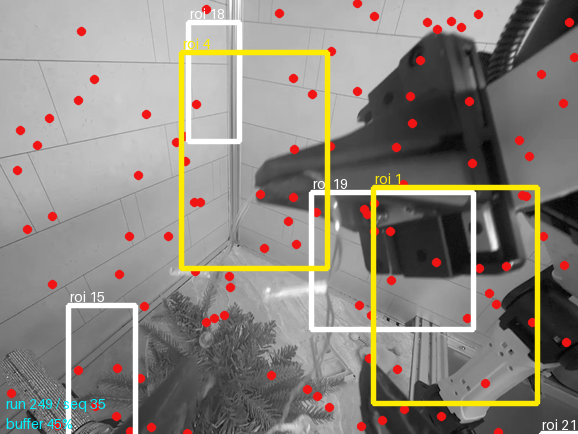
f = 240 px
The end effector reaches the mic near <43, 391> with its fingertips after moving 32 cm to the left, 24 cm down and 13 cm forward.
